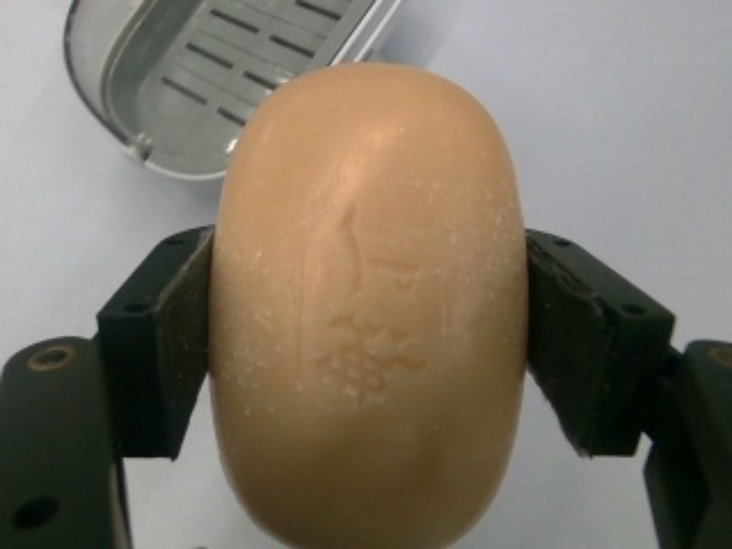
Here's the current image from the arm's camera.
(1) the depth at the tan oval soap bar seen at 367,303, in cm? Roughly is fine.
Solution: 8cm.
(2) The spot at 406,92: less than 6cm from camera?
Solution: No.
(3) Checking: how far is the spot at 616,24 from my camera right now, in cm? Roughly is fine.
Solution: 21cm.
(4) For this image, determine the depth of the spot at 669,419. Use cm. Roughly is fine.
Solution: 7cm.
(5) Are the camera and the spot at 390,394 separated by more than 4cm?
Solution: Yes.
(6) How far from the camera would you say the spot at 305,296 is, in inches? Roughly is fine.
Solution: 3in.
